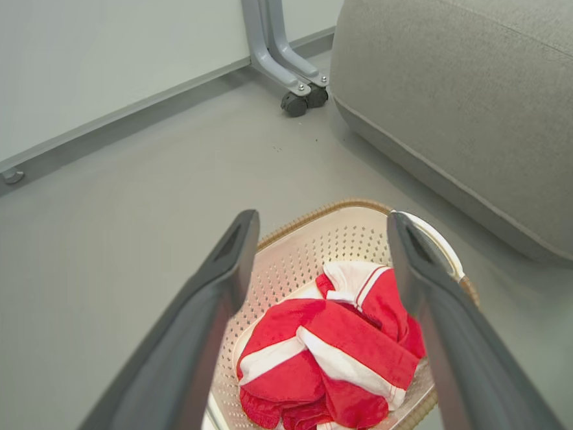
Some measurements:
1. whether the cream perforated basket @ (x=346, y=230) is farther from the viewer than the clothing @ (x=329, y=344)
Yes
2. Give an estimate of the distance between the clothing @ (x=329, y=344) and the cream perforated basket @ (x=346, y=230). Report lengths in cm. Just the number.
15.8
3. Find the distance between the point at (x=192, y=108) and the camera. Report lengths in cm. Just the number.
81.5
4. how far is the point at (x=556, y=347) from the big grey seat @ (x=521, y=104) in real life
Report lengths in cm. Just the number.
36.4
